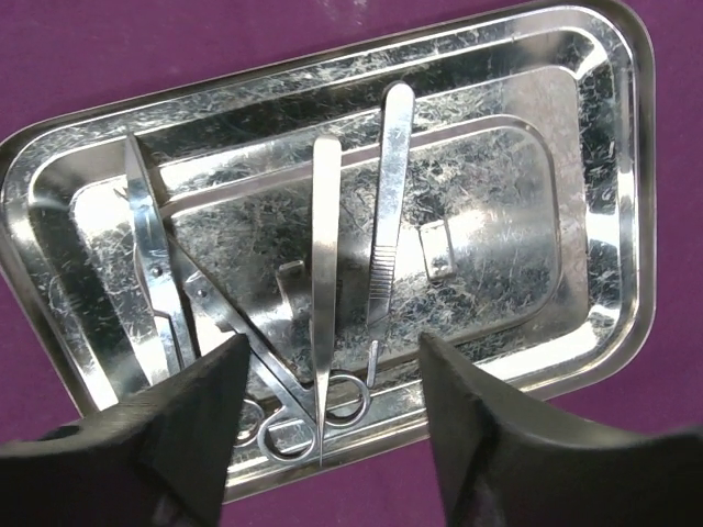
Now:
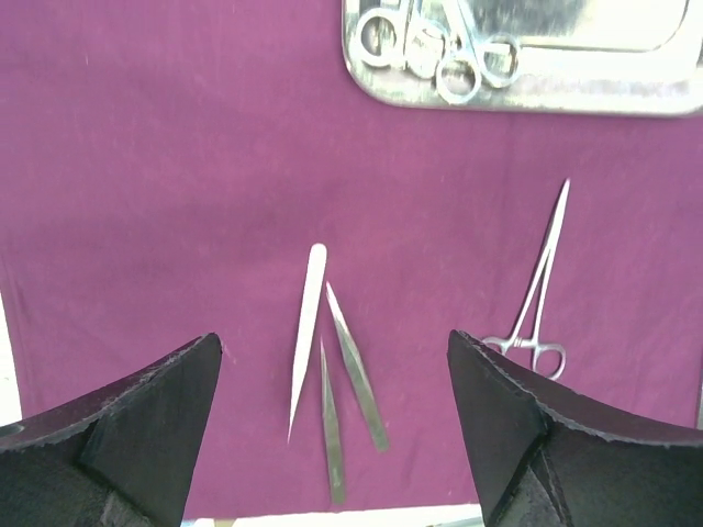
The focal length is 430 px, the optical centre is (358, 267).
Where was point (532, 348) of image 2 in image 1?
out of view
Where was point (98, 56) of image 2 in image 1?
out of view
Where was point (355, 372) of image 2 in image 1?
out of view
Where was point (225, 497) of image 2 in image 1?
out of view
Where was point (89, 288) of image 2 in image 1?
out of view
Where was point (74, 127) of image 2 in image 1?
out of view
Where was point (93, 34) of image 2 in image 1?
out of view
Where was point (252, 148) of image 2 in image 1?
out of view
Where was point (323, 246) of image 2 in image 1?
out of view
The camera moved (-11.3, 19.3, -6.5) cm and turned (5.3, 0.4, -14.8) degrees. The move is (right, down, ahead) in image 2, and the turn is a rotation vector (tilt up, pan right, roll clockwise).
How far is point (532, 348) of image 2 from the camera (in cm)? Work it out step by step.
Same point in image 1: out of view, so can't triangulate
Depth ≈ 30.0 cm
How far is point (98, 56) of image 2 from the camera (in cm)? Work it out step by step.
Same point in image 1: out of view, so can't triangulate
Depth ≈ 22.9 cm
